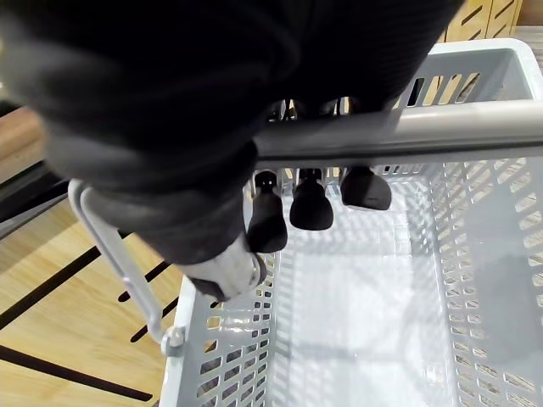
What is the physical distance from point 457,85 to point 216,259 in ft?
0.835

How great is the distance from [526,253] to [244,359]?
249mm

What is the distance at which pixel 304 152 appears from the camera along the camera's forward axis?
7.6 centimetres

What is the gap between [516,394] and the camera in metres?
0.186

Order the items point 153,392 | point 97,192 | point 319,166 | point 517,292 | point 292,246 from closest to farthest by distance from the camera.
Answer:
point 97,192 < point 319,166 < point 517,292 < point 292,246 < point 153,392

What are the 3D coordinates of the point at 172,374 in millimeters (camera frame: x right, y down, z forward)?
(-62, 108, 171)

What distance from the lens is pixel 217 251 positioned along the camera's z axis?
0.074 metres

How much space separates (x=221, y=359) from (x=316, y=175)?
17.9 cm

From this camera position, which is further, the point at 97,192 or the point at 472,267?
the point at 472,267

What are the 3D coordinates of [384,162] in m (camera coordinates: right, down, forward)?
(0.037, -0.016, 0.078)

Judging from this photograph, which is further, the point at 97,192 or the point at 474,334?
the point at 474,334

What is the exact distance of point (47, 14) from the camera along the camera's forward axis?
3.4 centimetres

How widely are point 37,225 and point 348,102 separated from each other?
16.90 inches

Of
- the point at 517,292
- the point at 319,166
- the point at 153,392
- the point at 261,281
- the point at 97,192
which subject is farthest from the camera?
the point at 153,392

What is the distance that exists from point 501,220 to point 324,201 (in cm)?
18.2

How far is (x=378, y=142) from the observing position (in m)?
0.071

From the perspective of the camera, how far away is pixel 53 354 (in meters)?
0.404

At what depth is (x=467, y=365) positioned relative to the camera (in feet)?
0.835

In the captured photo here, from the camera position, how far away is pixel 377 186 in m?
0.105

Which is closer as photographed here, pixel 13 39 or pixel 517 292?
pixel 13 39

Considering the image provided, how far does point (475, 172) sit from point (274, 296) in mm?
248

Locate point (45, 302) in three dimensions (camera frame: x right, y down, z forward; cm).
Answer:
(-32.5, 13.2, 37.6)

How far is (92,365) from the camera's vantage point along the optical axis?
0.467 m
